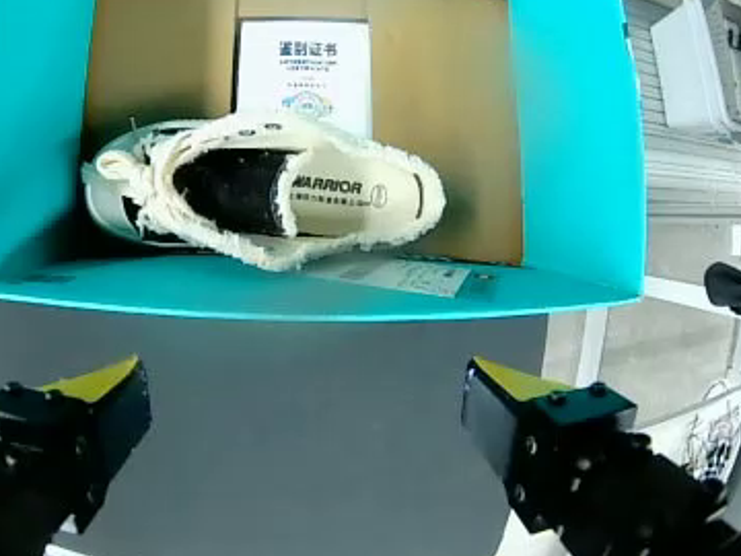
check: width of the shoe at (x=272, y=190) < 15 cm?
Yep
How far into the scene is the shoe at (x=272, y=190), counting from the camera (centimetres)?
From the lens, the shoe at (x=272, y=190) is about 26.6 cm away.
